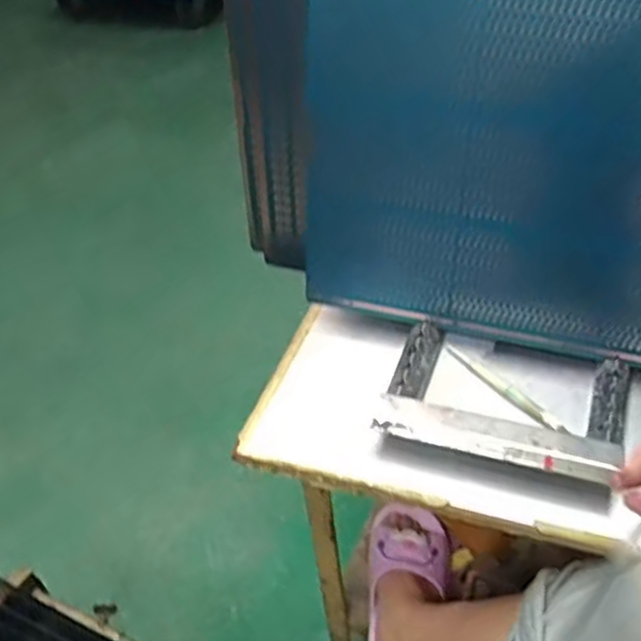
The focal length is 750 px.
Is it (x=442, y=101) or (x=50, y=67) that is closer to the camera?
(x=442, y=101)

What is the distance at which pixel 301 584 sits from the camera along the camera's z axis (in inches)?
43.64

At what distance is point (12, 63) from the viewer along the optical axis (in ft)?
7.697

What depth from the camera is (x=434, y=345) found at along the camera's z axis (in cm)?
67.9

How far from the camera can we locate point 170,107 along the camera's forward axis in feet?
6.978

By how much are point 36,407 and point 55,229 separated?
0.524 meters

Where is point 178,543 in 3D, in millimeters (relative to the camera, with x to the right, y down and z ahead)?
(-218, 345, 1166)

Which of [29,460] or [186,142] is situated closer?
[29,460]

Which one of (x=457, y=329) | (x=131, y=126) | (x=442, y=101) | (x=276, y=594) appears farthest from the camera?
(x=131, y=126)

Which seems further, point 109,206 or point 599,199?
point 109,206

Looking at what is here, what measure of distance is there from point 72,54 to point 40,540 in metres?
1.699

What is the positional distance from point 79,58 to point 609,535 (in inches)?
88.24

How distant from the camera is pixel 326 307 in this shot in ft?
2.387

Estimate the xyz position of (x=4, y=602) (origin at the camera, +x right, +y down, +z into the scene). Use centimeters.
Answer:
(-31.4, 28.3, 76.6)

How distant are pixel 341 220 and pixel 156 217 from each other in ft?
3.997

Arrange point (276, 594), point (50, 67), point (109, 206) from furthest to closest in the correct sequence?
point (50, 67), point (109, 206), point (276, 594)

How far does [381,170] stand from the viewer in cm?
64.7

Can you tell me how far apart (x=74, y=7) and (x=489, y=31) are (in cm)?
244.3

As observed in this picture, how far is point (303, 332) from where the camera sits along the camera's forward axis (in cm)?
72.9

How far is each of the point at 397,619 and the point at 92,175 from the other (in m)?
1.481

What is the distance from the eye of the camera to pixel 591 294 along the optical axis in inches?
25.03

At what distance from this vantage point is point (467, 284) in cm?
66.4

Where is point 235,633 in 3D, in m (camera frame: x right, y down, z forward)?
(-0.119, 0.443, 1.053)
